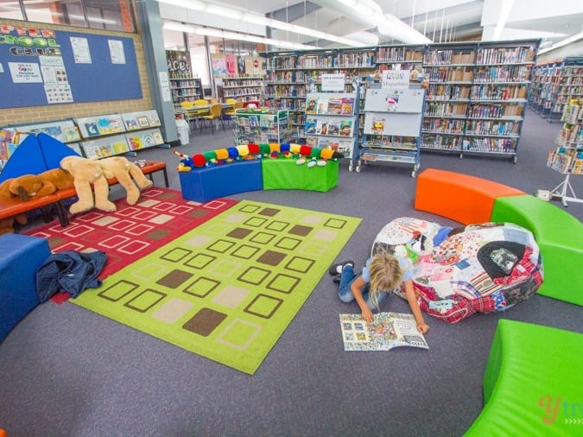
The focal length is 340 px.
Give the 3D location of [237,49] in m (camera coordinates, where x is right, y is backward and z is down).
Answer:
(-2.65, -16.71, -8.34)

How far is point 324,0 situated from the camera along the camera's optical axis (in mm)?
7624

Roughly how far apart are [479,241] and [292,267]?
167 cm

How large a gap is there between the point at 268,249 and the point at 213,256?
0.58 meters

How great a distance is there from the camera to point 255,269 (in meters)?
3.32

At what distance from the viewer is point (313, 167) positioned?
17.3ft

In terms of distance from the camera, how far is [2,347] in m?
2.45

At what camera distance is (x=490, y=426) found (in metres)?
1.36

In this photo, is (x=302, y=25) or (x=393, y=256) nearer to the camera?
(x=393, y=256)

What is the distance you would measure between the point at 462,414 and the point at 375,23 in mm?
11041

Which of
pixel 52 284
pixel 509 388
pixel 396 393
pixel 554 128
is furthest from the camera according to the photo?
pixel 554 128

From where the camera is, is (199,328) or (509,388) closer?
(509,388)

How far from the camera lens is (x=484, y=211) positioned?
12.5ft

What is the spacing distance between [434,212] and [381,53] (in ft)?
15.6

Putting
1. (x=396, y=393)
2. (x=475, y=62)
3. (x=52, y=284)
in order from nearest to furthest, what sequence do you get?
(x=396, y=393) < (x=52, y=284) < (x=475, y=62)

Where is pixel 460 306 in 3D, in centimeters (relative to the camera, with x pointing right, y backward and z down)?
(129, -259, 67)

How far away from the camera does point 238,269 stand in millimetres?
3330

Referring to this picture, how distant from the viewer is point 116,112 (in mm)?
7977

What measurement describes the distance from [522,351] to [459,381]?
590mm

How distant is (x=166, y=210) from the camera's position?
4.85 m

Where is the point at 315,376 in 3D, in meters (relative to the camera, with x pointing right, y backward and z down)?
(0.15, -2.19, 1.02)

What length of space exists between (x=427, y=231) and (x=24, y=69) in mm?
7582

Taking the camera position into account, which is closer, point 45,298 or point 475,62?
point 45,298
